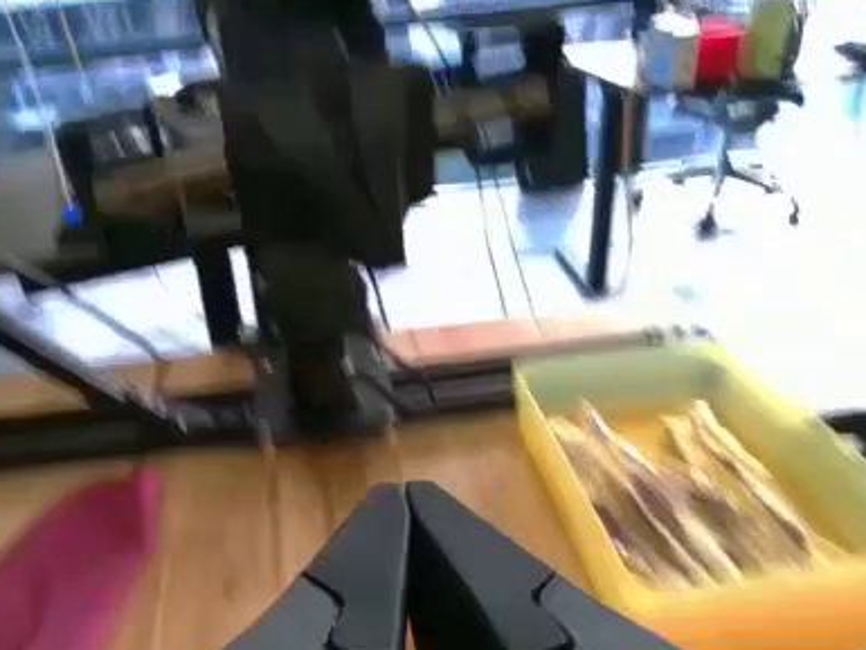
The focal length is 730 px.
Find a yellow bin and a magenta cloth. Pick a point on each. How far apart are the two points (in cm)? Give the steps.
Yellow bin: pixel (637, 381), depth: about 61.2 cm
Magenta cloth: pixel (39, 610), depth: about 49.3 cm
Difference across the image: about 48.1 cm
Depth difference = 61.2 - 49.3 = 11.9 cm
Distance = sqrt(difference across the image^2 + depth difference^2) = sqrt(48.1^2 + 11.9^2) = 49.6 cm
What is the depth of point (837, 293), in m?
2.544
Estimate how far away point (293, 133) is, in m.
0.237
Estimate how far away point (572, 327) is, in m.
0.762
